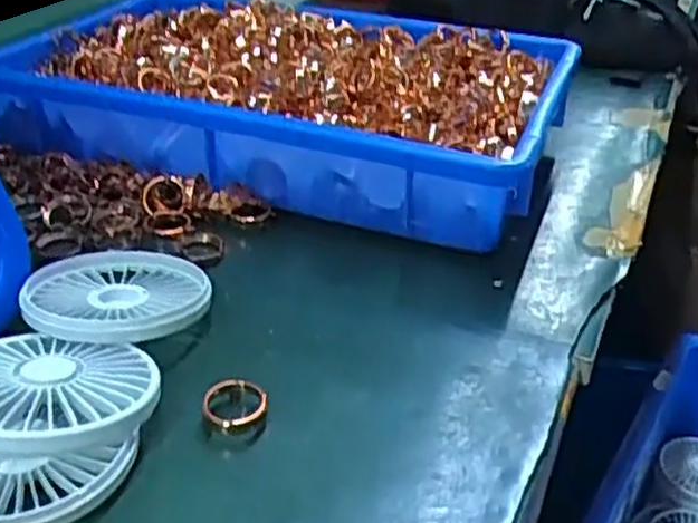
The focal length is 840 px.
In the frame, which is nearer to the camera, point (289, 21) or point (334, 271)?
point (334, 271)

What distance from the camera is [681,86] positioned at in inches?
29.18

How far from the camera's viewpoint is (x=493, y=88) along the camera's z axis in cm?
52.3

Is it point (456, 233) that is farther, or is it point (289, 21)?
point (289, 21)

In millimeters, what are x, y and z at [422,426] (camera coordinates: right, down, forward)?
(31, 69, 354)

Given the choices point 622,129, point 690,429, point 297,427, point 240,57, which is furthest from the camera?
point 690,429

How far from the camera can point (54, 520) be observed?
0.296m

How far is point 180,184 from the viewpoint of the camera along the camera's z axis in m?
0.478

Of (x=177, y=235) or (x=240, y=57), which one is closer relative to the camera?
(x=177, y=235)

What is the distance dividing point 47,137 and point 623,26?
0.490 meters

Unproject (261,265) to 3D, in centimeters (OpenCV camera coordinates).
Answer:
(-4.7, 0.2, 45.1)

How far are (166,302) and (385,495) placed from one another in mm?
147

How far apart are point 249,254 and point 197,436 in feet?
0.429

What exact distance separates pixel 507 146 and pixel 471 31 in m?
0.109

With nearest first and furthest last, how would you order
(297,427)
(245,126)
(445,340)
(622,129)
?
1. (297,427)
2. (445,340)
3. (245,126)
4. (622,129)

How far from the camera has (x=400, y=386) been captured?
37.5 cm

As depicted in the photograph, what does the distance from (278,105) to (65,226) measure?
150mm

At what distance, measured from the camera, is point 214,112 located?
1.495 feet

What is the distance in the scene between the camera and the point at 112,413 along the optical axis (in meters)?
0.319

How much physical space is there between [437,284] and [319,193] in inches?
3.27

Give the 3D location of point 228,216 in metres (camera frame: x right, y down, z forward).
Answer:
(-0.068, -0.025, 0.472)

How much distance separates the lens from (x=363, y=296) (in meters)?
0.436

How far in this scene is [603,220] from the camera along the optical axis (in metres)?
0.511
